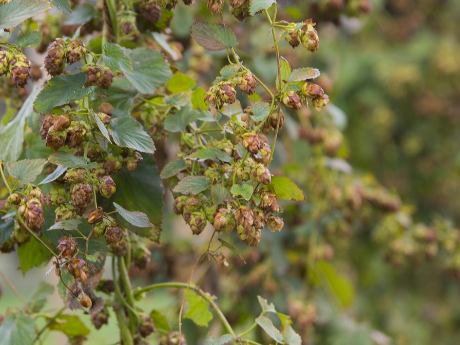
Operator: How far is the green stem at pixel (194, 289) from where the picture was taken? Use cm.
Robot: 84.0 centimetres
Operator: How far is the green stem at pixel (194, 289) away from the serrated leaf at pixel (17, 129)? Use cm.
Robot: 22.9 centimetres
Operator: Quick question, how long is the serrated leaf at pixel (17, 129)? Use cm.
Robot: 8.3 centimetres
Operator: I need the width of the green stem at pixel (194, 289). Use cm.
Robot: 0.5 centimetres
